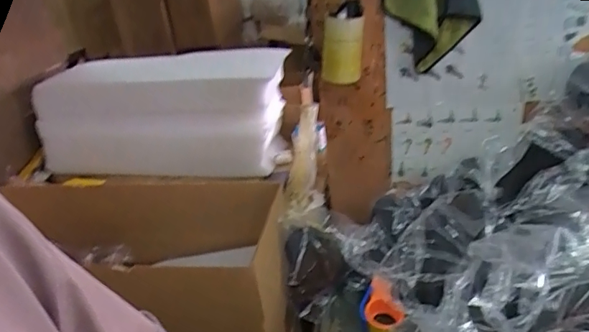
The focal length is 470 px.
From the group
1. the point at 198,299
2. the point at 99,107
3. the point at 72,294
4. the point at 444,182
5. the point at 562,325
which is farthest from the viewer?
the point at 99,107

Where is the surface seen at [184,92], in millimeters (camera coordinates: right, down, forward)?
(-327, -220, 1420)

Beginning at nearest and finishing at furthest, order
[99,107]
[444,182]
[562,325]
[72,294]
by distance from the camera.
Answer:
1. [72,294]
2. [562,325]
3. [444,182]
4. [99,107]

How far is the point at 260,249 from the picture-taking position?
1155mm

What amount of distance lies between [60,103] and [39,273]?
1369 millimetres

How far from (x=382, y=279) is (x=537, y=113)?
0.483m

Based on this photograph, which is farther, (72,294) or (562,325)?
(562,325)

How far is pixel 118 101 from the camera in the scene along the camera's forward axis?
147.1cm

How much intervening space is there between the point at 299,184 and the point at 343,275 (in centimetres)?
37.6

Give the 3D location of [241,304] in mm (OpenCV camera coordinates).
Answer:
(-102, 267, 917)

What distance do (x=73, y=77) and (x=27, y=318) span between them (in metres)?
1.455

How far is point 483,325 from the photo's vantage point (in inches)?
30.84

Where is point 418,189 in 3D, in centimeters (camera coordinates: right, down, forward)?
(29.5, 5.6, 113.1)

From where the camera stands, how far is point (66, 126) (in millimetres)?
1468

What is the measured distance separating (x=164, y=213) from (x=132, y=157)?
210 millimetres

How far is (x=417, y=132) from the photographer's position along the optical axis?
45.89 inches

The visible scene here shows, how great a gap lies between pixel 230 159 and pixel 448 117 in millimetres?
622

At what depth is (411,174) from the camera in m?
1.208

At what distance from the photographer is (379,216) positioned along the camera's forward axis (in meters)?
1.108

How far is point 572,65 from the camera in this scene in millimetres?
988

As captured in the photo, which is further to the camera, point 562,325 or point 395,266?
point 395,266

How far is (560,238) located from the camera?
24.91 inches

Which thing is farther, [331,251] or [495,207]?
[331,251]
